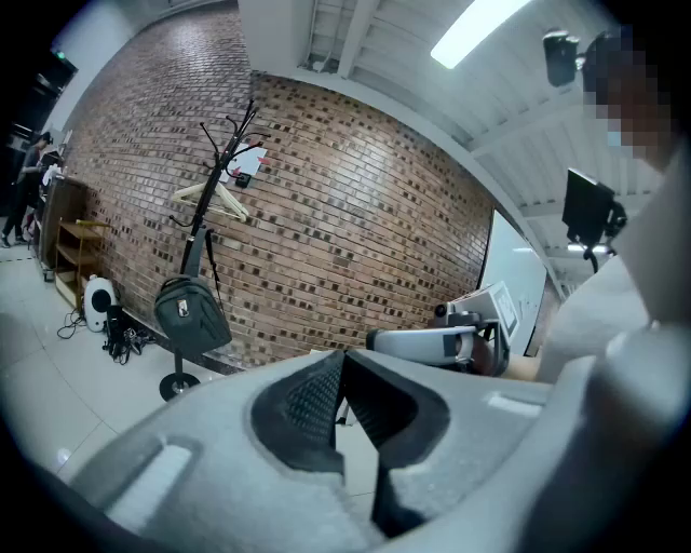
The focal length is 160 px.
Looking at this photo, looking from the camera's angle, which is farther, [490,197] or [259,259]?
[490,197]

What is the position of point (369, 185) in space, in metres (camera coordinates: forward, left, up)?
(1.099, -0.176, 0.658)

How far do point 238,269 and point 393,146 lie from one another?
1.507 meters

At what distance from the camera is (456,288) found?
141.0 centimetres

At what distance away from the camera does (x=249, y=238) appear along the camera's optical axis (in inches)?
37.61

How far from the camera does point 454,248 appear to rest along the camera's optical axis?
1350 millimetres

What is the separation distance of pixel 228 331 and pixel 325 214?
0.929m

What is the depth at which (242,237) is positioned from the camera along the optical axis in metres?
0.942

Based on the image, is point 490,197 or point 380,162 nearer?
point 380,162

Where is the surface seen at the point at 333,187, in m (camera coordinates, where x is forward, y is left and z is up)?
(1.041, 0.087, 0.604)

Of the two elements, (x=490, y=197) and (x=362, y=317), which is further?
(x=490, y=197)

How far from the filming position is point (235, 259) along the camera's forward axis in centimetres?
94.8

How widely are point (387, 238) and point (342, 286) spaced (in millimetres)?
486

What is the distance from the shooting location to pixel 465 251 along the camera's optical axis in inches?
54.95

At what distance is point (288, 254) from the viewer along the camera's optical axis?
3.368ft

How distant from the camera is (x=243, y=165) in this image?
2.887 feet

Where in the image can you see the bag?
[191,313]

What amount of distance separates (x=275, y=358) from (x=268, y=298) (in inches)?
18.12
